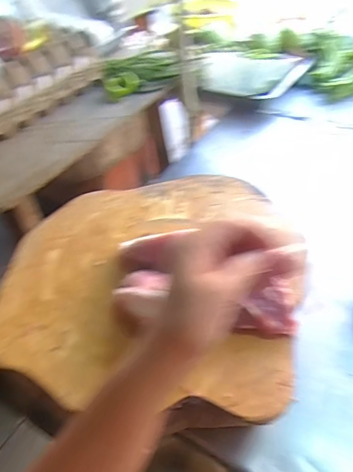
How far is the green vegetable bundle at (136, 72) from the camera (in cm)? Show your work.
Edge pixels: (102, 82), (178, 62)
Physical size ≈ 17.0 cm
Size in pixels = √((178 - 102)² + (82 - 62)²) = 79 px
Focal length ≈ 370 px
Distance = focal length · physical size / size in pixels = 370 · 17.0 / 79 = 79.6 cm
